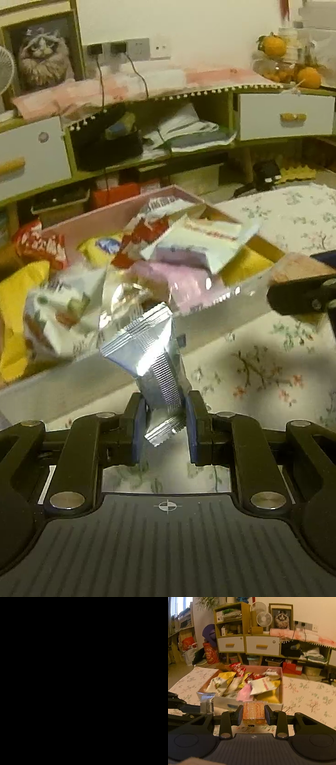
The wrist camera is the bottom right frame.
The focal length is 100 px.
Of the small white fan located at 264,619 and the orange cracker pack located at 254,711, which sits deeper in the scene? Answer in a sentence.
Of the two, the small white fan located at 264,619 and the orange cracker pack located at 254,711, the farther is the small white fan.
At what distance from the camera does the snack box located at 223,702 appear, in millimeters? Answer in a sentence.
The snack box located at 223,702 appears at a camera distance of 244mm.
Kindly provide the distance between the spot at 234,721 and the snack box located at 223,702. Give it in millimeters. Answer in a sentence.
Measured in 3D, the distance from the spot at 234,721 to the snack box located at 223,702 is 167mm.
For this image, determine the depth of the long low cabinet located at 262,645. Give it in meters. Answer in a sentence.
In camera coordinates, the long low cabinet located at 262,645 has a depth of 0.964m.
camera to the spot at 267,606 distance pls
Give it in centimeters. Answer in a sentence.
In camera coordinates, the spot at 267,606 has a depth of 90.3cm.
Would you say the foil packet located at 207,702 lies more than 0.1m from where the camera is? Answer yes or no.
Yes.
